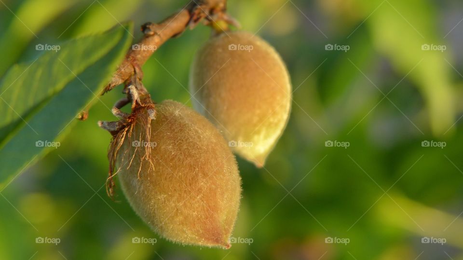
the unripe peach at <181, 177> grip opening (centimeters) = 2
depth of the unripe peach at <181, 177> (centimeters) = 14
